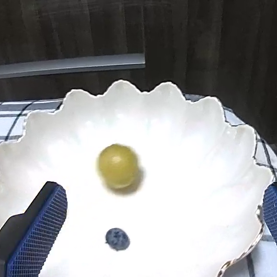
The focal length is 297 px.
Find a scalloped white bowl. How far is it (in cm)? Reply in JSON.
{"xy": [200, 117], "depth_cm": 34.8}
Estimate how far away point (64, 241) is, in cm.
26.6
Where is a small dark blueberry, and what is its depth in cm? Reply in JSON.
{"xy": [116, 238], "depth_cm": 25.7}
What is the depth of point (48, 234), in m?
0.094
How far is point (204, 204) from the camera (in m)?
0.299
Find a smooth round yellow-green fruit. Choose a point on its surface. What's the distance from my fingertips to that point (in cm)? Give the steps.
Where the fingertips would meet: at (166, 185), depth: about 12.9 cm
Smooth round yellow-green fruit: at (116, 168), depth: about 29.6 cm
Ahead = object depth - fingertip depth = 29.6 - 12.9 = 16.7 cm
Right of the fingertips: about -4.9 cm
Down from the fingertips: about 3.0 cm
Distance = sqrt(ahead^2 + right^2 + down^2) = sqrt(16.7^2 + (-4.9)^2 + 3.0^2) = 17.7 cm
